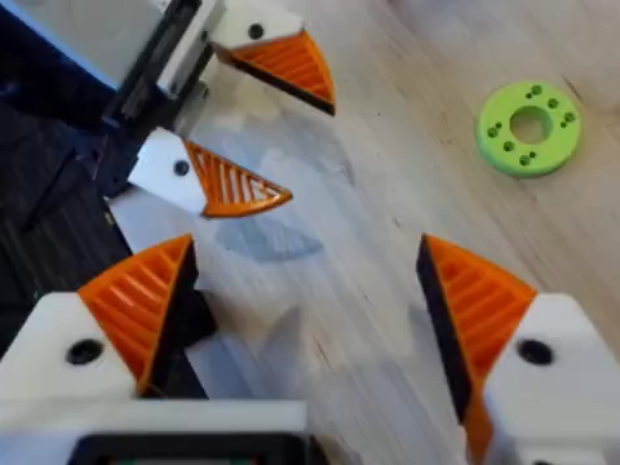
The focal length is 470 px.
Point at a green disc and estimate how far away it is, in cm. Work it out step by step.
Location: (519, 159)
Edge pixels: (475, 129), (580, 129)
Apparent size = 580 - 475 = 105 px
Actual size ≈ 9.1 cm
Distance from the camera = focal length × actual size / apparent size = 470 × 9.1 / 105 = 40.7 cm
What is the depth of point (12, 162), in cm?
155.1
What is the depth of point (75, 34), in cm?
26.1
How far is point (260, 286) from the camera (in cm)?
45.6
